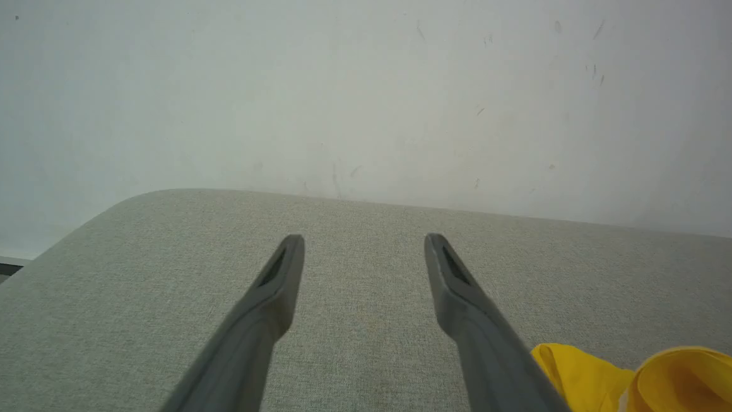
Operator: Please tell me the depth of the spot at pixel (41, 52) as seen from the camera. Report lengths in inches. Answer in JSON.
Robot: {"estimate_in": 19.3}
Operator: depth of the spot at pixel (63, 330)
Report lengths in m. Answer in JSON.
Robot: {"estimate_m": 0.221}
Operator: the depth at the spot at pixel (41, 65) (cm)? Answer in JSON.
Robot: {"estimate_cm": 50.3}
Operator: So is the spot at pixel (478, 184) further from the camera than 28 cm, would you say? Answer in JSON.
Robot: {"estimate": true}
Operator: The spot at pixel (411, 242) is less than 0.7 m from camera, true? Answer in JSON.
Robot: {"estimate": true}
